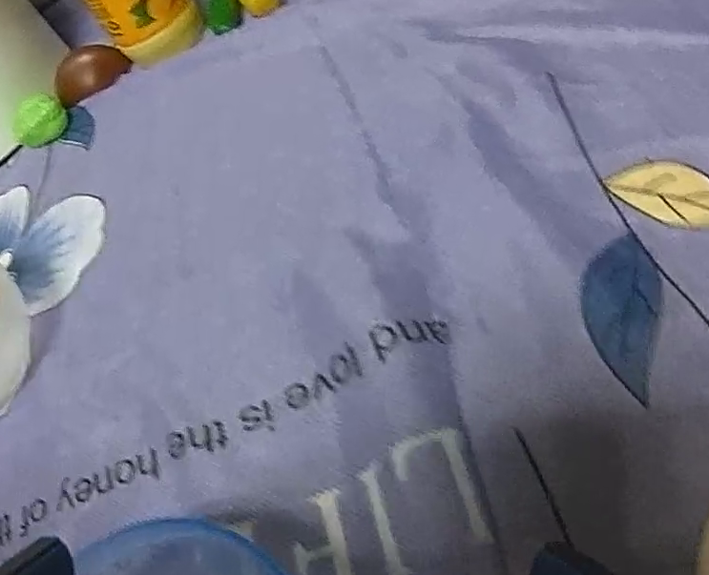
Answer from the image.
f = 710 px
(1) What's the distance to the point at (582, 191) from the camera position in cm? Digits only.
Solution: 25.1
(2) Which has the larger distance to the camera, the point at (516, 417) or the point at (209, 296)?
Solution: point at (209, 296)
(3) What is the depth value of the point at (435, 439) in cm? Digits only.
Solution: 21.6
